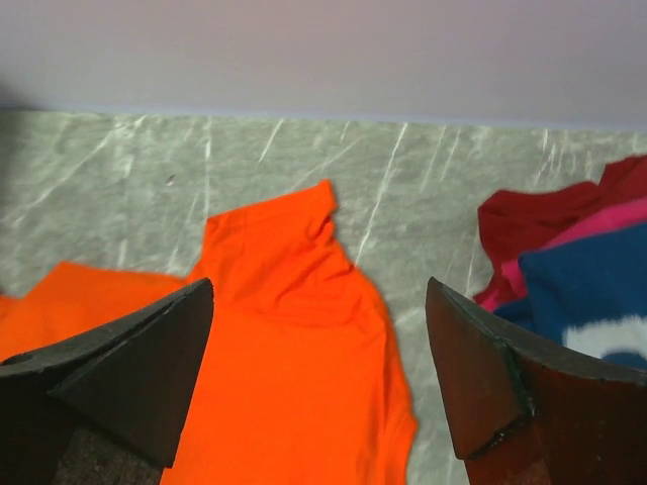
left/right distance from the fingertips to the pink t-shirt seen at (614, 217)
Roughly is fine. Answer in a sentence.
The side-to-side move that centers the gripper on the pink t-shirt is 24 cm right.

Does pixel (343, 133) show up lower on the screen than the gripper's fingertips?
No.

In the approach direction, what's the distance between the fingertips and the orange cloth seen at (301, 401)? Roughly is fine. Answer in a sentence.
Counting only the direction the gripper points, the orange cloth seen at (301, 401) is ahead of the jaw tips by 5 cm.

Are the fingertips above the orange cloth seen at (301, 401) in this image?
Yes.

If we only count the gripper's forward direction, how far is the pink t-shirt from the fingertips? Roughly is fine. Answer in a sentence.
Moving straight along its axis, the tool tip reaches the level of the pink t-shirt after 14 cm.

